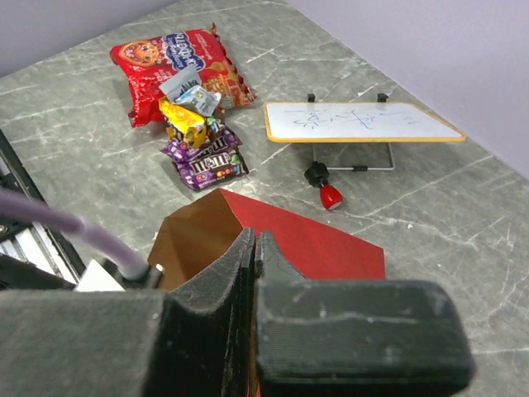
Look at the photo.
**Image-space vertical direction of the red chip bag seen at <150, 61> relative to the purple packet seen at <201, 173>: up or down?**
up

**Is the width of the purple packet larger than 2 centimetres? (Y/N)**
Y

